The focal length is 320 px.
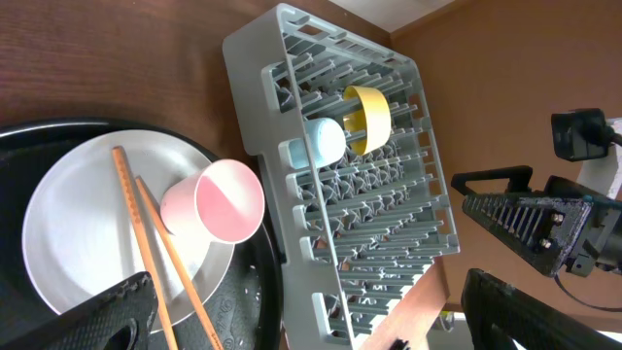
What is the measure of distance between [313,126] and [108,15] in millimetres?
246

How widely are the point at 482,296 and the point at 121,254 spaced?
0.986 feet

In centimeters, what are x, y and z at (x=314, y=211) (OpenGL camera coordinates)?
(0.4, -4.3, -38.7)

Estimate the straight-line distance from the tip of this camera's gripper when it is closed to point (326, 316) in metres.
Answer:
0.326

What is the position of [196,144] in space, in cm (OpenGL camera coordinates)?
(-12.6, 3.5, -34.6)

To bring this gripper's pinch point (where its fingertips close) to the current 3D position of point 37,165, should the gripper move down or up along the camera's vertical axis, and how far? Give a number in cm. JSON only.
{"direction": "up", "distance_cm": 4.2}

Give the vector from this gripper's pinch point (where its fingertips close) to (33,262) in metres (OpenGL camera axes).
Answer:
(-0.203, -0.030, -0.134)

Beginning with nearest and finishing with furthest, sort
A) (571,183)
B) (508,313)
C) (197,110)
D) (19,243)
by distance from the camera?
(508,313) < (19,243) < (571,183) < (197,110)

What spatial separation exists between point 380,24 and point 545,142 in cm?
50.7

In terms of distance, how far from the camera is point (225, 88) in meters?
0.422

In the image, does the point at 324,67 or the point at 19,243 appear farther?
the point at 324,67

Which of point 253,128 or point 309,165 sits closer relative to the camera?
point 309,165

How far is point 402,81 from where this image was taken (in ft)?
2.358

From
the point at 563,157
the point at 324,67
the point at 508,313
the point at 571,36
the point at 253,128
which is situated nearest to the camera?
the point at 508,313

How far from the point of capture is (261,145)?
405 mm

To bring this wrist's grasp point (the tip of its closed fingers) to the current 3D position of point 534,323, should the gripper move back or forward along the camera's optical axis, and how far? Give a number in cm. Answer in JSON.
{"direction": "back", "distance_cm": 2.9}

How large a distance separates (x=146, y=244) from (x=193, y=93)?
0.618ft

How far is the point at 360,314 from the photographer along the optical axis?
20.15 inches

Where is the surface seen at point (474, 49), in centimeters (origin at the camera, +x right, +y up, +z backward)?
(41.7, 32.5, -80.0)

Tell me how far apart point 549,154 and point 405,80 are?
36.8 cm

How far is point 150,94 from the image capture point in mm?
340

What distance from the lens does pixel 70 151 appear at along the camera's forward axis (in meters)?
0.271

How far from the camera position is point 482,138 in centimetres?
79.6

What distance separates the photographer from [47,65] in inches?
10.78

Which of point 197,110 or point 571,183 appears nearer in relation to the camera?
point 571,183

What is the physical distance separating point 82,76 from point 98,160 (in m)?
0.084

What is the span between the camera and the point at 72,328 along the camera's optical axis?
0.063 meters
